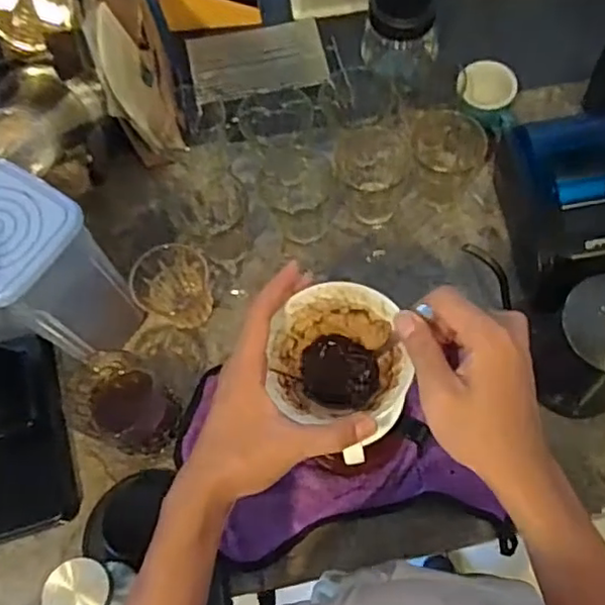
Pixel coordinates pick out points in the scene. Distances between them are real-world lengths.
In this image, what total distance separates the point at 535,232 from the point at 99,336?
19.72 inches

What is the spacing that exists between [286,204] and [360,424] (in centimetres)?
35.4

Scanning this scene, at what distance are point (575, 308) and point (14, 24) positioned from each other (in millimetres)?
618

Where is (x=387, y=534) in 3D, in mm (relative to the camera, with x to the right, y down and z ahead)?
(81, 220, 571)

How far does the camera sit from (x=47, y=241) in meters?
0.53

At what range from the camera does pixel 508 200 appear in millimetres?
653

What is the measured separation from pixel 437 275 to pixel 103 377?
0.35 metres

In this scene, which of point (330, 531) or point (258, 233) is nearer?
point (330, 531)

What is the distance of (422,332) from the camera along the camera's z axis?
402mm

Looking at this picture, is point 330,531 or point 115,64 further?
point 115,64

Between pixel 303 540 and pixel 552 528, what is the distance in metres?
0.28

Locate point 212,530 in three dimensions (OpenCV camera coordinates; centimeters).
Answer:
(-5.8, 15.4, 41.8)

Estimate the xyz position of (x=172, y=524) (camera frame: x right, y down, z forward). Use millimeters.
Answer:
(-82, 145, 409)

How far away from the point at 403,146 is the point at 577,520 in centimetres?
46.0

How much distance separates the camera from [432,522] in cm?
56.3

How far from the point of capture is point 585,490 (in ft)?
1.86

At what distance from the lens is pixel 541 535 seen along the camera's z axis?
36.0cm

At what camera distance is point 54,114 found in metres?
0.66

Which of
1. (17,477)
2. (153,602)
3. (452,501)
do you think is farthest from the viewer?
(17,477)

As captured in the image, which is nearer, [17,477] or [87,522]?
[87,522]

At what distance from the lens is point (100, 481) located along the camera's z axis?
2.077ft

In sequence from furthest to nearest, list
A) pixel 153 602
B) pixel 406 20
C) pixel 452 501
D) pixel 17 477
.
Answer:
pixel 17 477, pixel 406 20, pixel 452 501, pixel 153 602

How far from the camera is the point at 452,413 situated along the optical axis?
37.7 centimetres
